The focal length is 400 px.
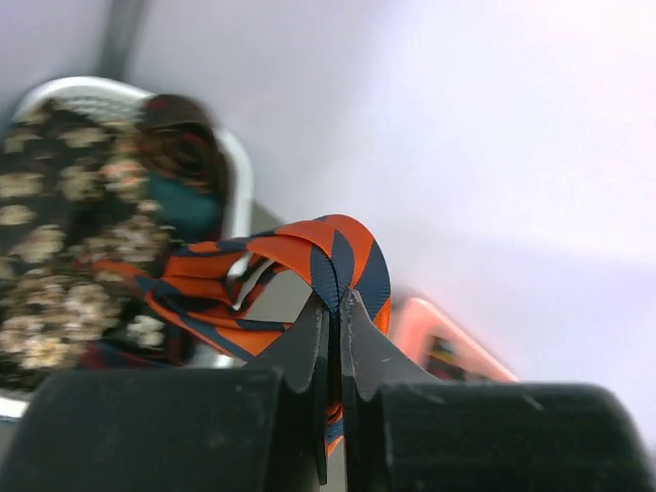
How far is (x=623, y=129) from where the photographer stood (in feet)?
1.202

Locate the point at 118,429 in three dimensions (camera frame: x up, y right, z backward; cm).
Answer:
(-1.5, -1.7, -3.1)

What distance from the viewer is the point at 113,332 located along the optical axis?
409mm

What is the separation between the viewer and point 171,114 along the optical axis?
0.455m

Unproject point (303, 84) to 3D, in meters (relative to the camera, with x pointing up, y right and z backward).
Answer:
(0.180, -0.033, -0.444)

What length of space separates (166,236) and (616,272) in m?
0.551

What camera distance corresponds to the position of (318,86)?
44.0 cm

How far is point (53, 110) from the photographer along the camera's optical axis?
377 millimetres

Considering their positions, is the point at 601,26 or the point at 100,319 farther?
the point at 100,319

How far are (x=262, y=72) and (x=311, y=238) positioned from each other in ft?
1.210

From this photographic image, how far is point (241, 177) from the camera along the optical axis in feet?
1.691

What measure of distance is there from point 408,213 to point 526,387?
1.693 ft

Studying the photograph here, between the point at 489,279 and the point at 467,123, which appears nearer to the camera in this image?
the point at 467,123

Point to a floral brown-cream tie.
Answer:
[51, 256]

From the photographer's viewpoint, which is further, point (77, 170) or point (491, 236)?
point (491, 236)

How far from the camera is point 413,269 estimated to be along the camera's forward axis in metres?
0.625

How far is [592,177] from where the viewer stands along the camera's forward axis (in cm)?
41.2

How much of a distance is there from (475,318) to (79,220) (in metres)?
0.579
